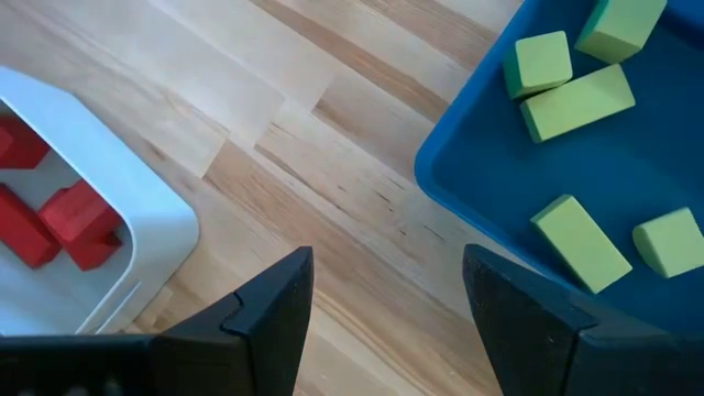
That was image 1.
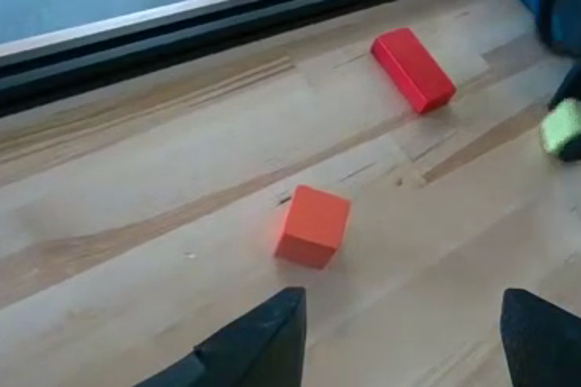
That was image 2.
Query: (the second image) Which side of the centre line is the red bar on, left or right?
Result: right
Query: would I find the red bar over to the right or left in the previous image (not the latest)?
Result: left
